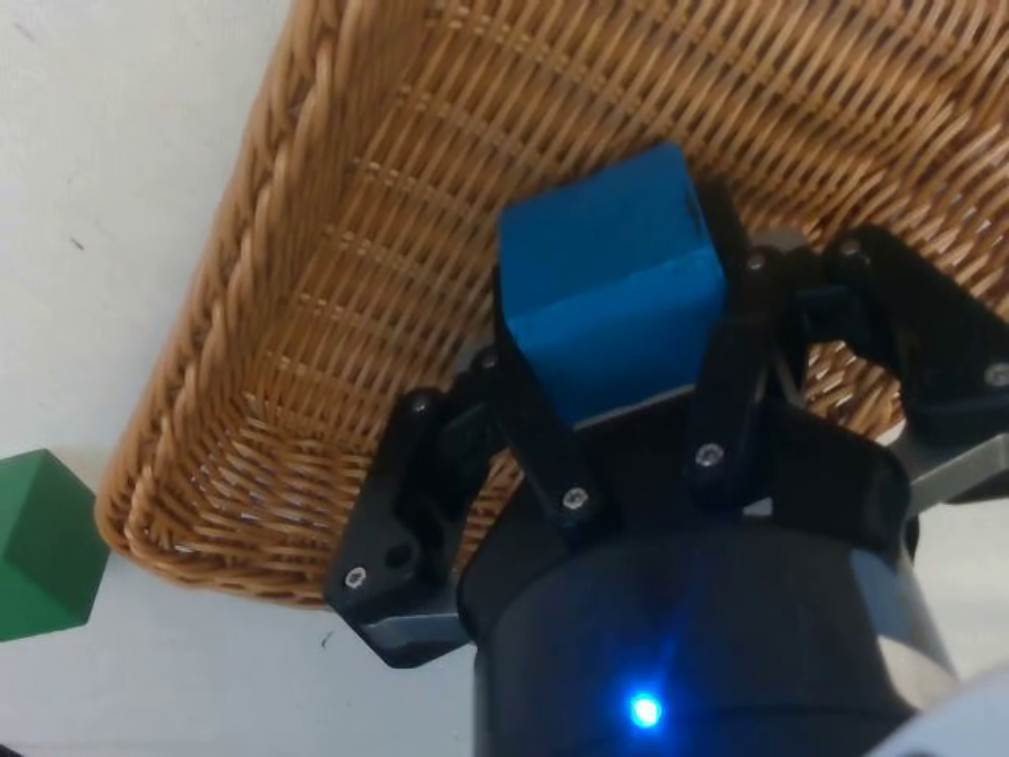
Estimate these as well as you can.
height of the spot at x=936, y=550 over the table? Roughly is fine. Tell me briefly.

The spot at x=936, y=550 is 0 in above the table.

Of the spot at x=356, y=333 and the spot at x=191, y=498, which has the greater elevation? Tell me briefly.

Of the spot at x=356, y=333 and the spot at x=191, y=498, the spot at x=191, y=498 is higher.

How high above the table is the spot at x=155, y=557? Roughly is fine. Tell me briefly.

The spot at x=155, y=557 is 3 in above the table.

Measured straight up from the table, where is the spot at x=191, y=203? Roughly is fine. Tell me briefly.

The spot at x=191, y=203 is 0 in above the table.

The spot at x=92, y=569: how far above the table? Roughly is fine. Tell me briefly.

Relative to the table, the height of the spot at x=92, y=569 is 1 in.

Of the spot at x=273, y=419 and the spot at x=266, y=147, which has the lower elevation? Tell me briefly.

Of the spot at x=273, y=419 and the spot at x=266, y=147, the spot at x=273, y=419 is lower.

